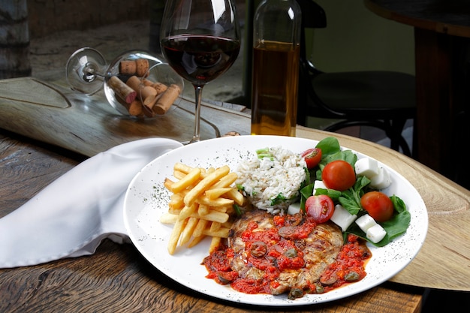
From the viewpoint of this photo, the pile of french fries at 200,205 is 0.828 m away.
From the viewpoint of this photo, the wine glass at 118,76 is 1.149 m away.
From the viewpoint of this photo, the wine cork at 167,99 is 1.146 m away.
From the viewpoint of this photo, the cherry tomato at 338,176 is 0.863 m away.
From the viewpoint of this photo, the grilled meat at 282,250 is 0.792 m away.
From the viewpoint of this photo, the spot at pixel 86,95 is 1.234 m away.
